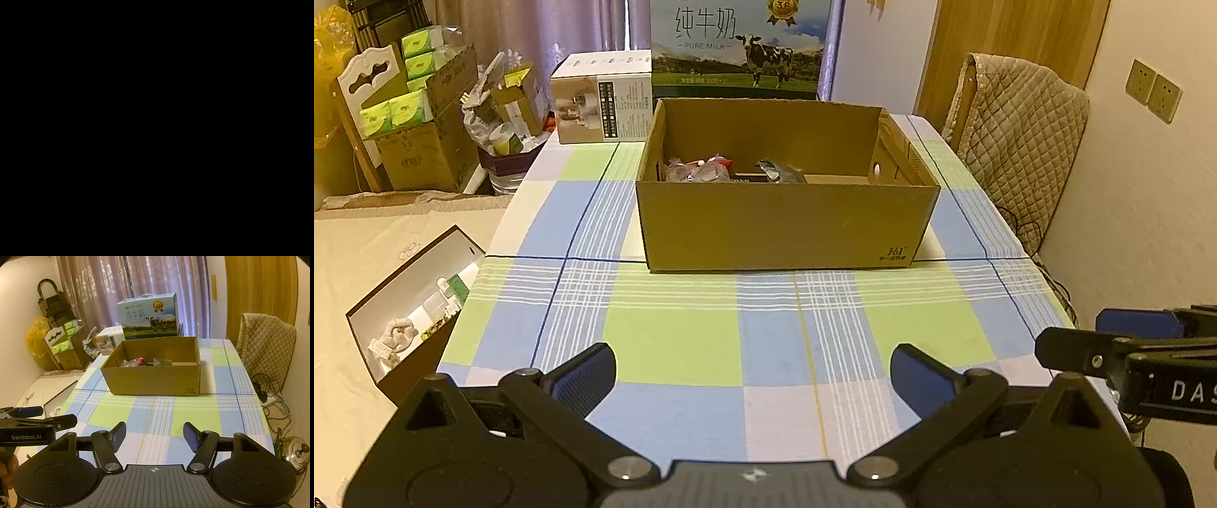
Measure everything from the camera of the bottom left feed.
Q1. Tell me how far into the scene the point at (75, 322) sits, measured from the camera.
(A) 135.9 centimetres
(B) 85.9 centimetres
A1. A

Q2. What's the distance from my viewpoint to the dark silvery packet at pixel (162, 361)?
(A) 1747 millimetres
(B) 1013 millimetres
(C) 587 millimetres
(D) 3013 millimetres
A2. C

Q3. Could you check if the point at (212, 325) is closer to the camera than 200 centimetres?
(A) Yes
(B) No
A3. A

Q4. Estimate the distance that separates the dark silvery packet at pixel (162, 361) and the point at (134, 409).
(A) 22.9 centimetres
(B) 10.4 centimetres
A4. A

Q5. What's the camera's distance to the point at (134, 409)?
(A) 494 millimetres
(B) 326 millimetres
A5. A

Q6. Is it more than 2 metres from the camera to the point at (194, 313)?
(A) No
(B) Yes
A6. A

